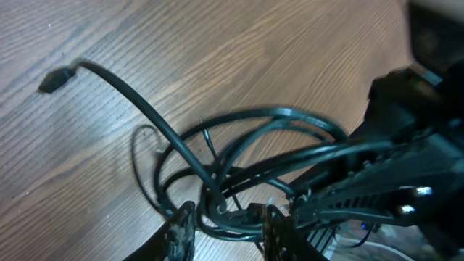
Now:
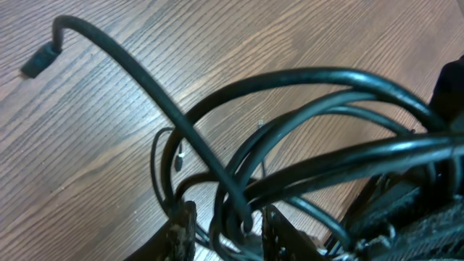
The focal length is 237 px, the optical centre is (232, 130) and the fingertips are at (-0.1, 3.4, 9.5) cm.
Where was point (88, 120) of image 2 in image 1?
[58, 121]
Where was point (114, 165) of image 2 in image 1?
[85, 168]
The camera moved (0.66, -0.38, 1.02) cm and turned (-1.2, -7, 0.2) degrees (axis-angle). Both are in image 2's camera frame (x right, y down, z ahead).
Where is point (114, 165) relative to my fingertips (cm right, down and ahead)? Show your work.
Same point in image 1: (85, 168)
Lens distortion: small
Without the rotation = (85, 168) rotated by (1.2, 7, -0.2) degrees = (123, 161)
Parallax in x = 123 - 114 = 9 px, too small to triangulate
Depth ~ 29.7 cm
Right of the camera ~ -15.0 cm
Down from the camera ~ 4.4 cm
From the fingertips = (right, down, depth) - fingertips = (-15.0, 4.4, 29.7) - (-0.1, 3.4, 9.5) = (-14.9, 1.0, 20.2) cm
Is that point where the fingertips would close? no
